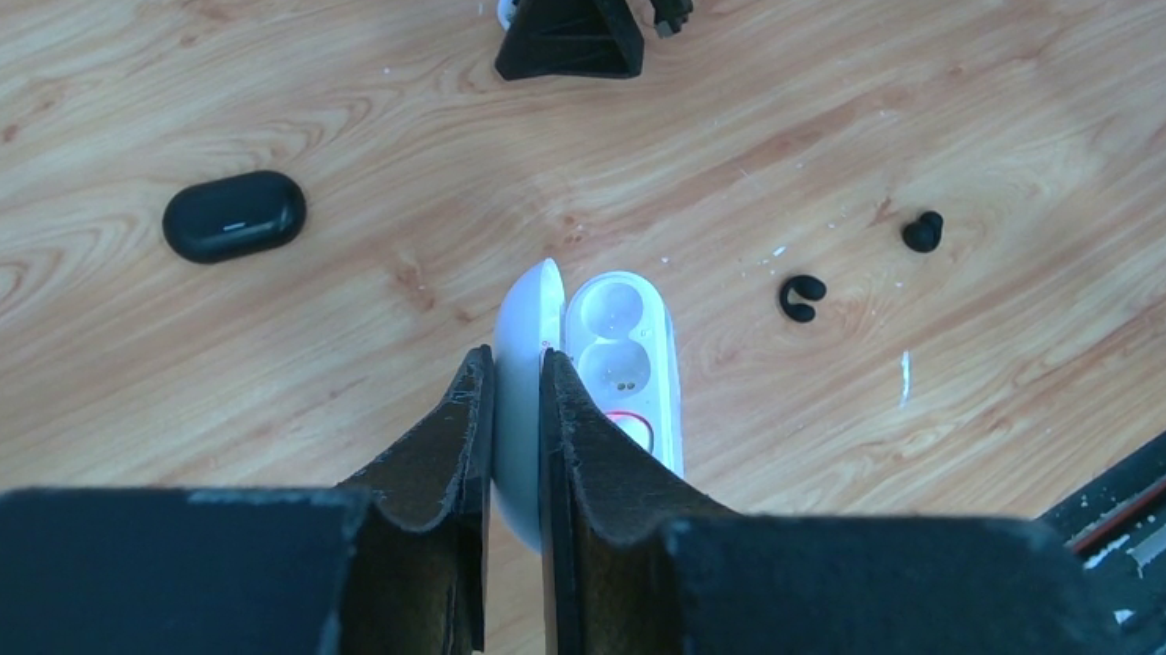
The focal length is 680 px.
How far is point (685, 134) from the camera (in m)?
0.394
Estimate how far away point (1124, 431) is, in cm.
41.9
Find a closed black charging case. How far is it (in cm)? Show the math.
Position in the image: (233, 215)
Endpoints: (163, 234), (305, 200)
Span in the image = sqrt((305 - 163)^2 + (234 - 200)^2) = 146 px
Physical span: about 6.7 cm
Distance = focal length * physical span / span in the image = 680 * 6.7 / 146 = 31.2 cm
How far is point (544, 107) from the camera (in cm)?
38.1
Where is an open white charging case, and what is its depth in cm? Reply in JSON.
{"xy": [621, 357], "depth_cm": 15.6}
